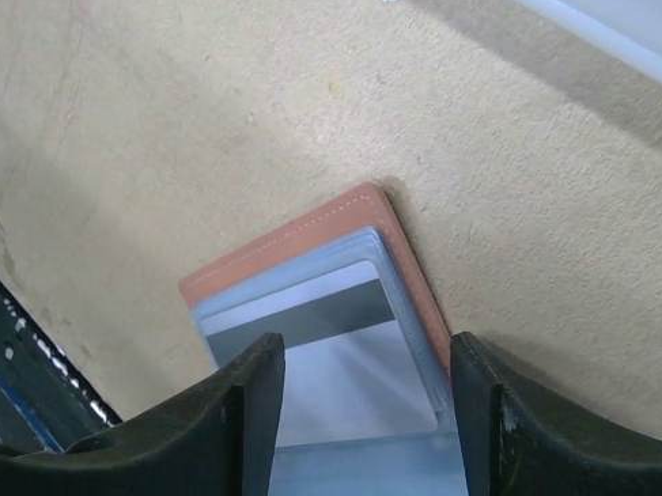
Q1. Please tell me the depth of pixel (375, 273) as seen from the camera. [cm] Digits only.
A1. 15.4

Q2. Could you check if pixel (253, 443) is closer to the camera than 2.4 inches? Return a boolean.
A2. false

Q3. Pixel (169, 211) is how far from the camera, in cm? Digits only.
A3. 21.6

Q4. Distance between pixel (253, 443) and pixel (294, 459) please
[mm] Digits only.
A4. 90

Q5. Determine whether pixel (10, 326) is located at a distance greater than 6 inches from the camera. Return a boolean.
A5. true

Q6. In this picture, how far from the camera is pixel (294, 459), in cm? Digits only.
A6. 19.0

